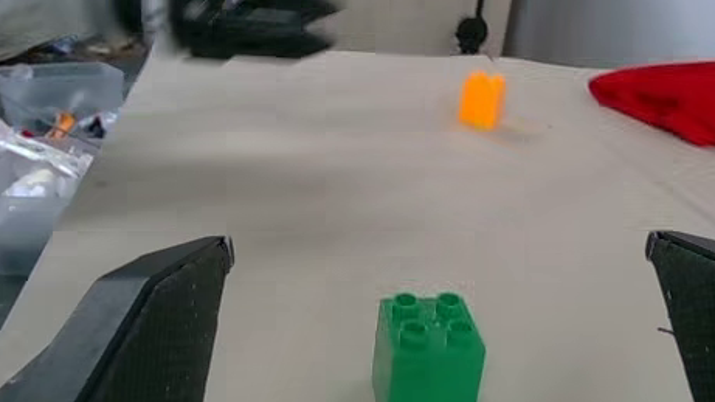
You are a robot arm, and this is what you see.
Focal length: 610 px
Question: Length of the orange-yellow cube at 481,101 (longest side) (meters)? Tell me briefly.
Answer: Taking its longest dimension, the orange-yellow cube at 481,101 measures about 0.049 m.

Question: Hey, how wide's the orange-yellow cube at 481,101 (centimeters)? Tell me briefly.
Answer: To fit around the orange-yellow cube at 481,101, the fingers should spread 3.4 cm.

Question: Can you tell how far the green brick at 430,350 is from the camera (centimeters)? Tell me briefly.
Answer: The green brick at 430,350 lies at roughly 19.9 cm from the camera.

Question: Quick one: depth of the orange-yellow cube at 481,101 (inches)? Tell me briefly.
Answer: From the lens, the orange-yellow cube at 481,101 is about 20.8 in away.

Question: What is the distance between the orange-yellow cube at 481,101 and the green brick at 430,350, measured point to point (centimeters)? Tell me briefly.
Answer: distance from the orange-yellow cube at 481,101 to the green brick at 430,350 is roughly 36.0 cm

